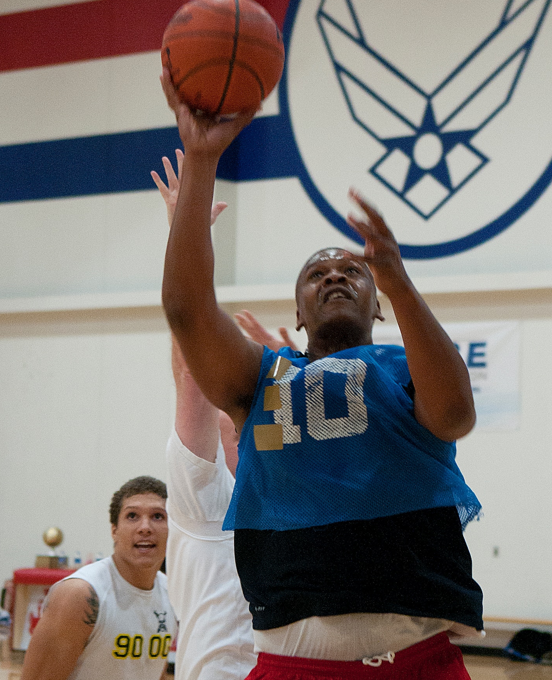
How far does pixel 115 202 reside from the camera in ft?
39.0

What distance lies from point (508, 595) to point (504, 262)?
3.30m

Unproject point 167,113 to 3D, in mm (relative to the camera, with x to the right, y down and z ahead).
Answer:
(-1294, -2704, 11805)

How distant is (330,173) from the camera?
1088 centimetres

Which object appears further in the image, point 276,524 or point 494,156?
point 494,156

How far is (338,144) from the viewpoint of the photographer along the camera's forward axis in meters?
10.9

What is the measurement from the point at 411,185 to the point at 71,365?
463 centimetres

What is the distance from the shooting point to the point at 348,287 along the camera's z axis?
7.58 feet

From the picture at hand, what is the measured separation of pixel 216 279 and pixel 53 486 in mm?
3273

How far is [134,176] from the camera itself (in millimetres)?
11763

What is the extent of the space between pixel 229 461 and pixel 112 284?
28.7ft

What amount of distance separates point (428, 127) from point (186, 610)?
27.2ft

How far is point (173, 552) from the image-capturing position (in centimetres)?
303

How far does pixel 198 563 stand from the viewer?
297 centimetres

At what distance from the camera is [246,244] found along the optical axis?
1133 cm

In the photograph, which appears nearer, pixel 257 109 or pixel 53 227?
pixel 257 109

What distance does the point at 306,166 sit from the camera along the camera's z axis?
1101 cm

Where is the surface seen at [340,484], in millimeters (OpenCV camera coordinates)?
(128, 290, 1980)

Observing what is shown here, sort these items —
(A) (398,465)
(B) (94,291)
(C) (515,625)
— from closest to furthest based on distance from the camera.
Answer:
1. (A) (398,465)
2. (C) (515,625)
3. (B) (94,291)

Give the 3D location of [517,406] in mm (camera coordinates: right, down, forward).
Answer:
(2392, 660, 9837)

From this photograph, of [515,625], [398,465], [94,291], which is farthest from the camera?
[94,291]

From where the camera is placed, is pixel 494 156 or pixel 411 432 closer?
pixel 411 432

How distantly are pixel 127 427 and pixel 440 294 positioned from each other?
403 cm
